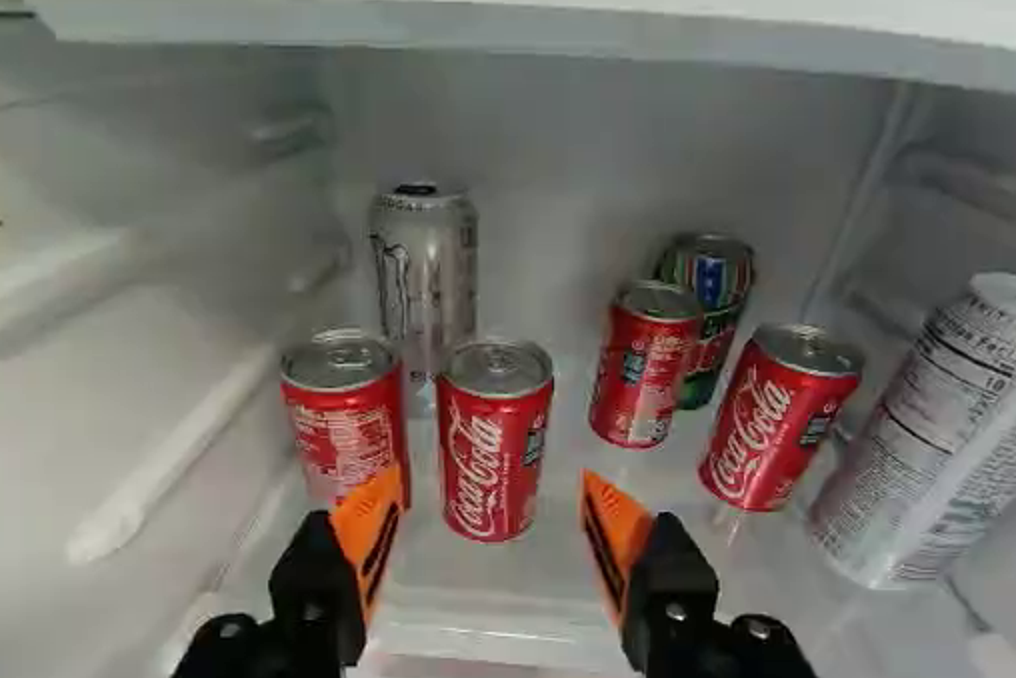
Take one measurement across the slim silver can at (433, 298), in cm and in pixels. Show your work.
Physical size ~ 5.9 cm
Opposite edges: (379, 298), (475, 298)
Apparent size = 475 - 379 = 96 px
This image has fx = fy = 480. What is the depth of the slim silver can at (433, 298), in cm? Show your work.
Distance from the camera = focal length * physical size / apparent size = 480 * 5.9 / 96 = 29.5 cm
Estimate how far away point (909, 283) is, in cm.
29.4
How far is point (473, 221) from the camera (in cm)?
28.1
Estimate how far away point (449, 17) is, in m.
0.09
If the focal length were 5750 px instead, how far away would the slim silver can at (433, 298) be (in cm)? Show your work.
Distance from the camera = focal length * physical size / apparent size = 5750 * 5.9 / 96 = 353.4 cm
